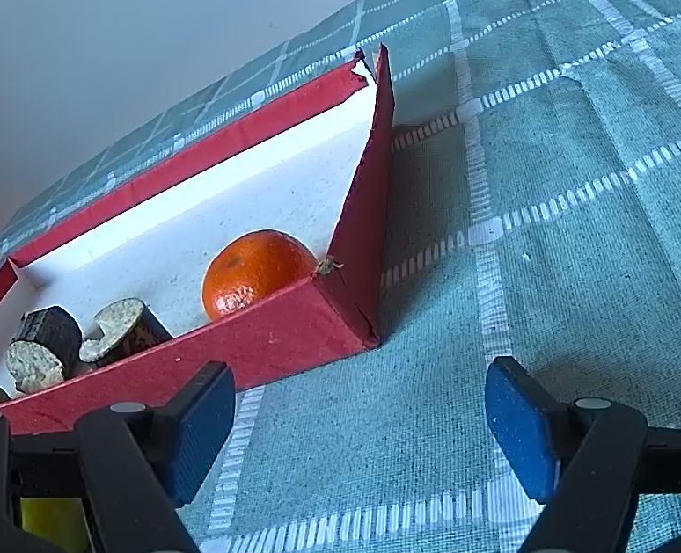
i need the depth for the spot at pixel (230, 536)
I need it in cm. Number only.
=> 18.3
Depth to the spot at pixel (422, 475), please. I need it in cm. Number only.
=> 16.4
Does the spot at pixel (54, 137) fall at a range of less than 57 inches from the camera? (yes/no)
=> yes
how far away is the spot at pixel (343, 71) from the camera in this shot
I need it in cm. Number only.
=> 35.3
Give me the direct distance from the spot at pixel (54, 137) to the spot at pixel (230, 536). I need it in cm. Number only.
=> 91.8
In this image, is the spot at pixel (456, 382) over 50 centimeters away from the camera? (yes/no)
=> no
